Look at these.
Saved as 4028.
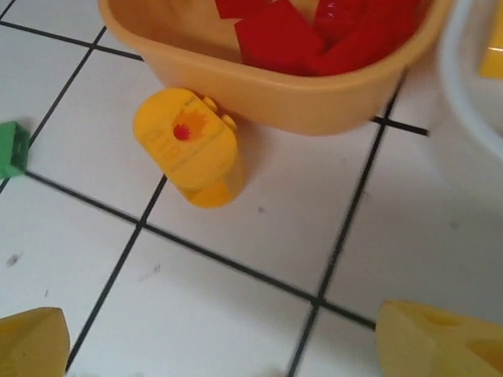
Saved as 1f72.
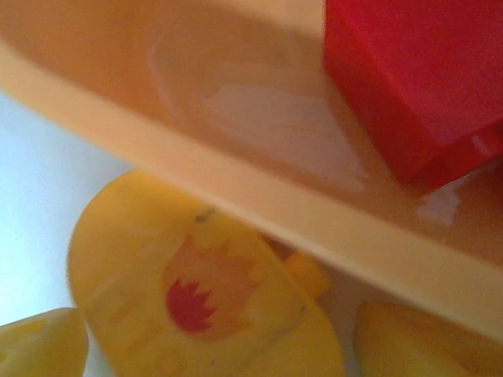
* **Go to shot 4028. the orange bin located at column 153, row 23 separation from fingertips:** 20 centimetres
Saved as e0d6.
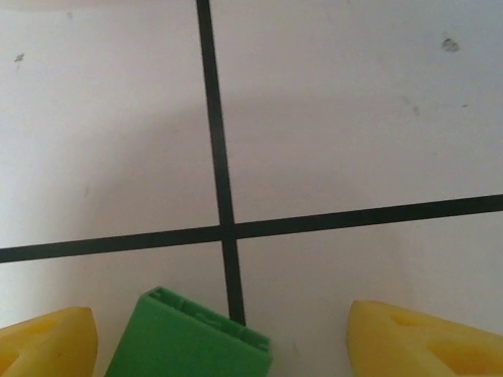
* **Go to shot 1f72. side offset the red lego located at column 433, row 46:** 4 centimetres right
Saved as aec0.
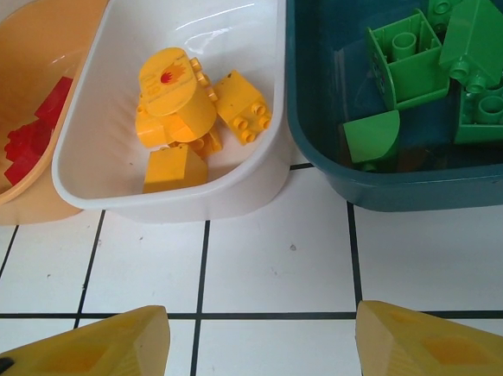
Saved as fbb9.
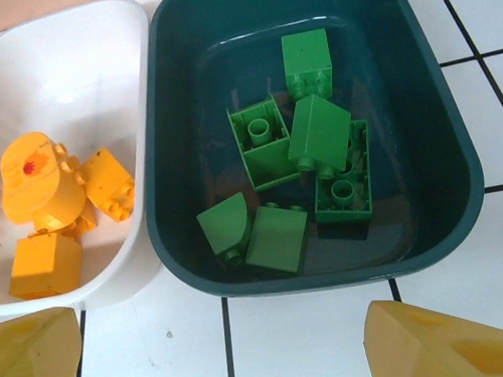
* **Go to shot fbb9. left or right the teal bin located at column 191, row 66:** Left
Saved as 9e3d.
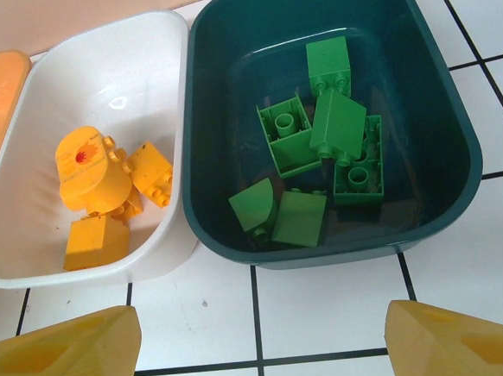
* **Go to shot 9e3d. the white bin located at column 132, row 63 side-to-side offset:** 13 centimetres left
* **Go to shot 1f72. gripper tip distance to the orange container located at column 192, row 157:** 6 centimetres
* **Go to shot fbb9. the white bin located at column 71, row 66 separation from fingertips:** 33 centimetres
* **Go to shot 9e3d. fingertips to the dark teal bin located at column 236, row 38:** 2 centimetres left; 6 centimetres up; 28 centimetres forward
